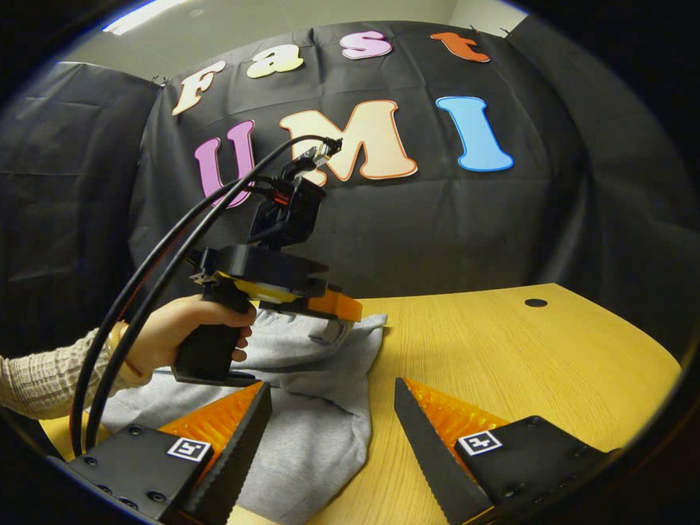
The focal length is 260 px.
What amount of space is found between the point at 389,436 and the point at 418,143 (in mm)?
713

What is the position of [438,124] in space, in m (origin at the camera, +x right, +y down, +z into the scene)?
(0.258, -0.442, 0.582)

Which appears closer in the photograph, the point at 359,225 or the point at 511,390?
the point at 511,390

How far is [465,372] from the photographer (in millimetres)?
278

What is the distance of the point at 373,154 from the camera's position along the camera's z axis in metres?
0.634

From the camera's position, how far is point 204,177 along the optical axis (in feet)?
2.513

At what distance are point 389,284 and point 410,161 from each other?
1.274ft

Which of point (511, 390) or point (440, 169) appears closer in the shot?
point (511, 390)

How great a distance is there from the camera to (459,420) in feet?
0.297

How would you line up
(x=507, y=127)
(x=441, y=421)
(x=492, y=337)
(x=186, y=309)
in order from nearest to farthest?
(x=441, y=421), (x=186, y=309), (x=492, y=337), (x=507, y=127)

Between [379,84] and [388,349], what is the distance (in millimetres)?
819

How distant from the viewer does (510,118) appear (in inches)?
20.86

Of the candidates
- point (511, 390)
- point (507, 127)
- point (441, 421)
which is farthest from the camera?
point (507, 127)

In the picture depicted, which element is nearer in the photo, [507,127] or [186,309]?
[186,309]

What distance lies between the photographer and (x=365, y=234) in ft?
2.237

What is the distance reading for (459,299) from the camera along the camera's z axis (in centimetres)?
58.1

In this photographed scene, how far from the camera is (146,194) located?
32.74 inches

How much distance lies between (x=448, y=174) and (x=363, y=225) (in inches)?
11.30

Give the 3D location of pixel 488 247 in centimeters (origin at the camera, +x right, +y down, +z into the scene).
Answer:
(37.5, -5.0, 60.8)

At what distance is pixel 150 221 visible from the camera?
851 millimetres

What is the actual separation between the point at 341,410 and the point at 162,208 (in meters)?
1.099

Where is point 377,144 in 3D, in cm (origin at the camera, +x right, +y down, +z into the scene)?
(8.1, -37.1, 62.7)

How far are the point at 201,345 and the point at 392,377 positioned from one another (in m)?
0.237
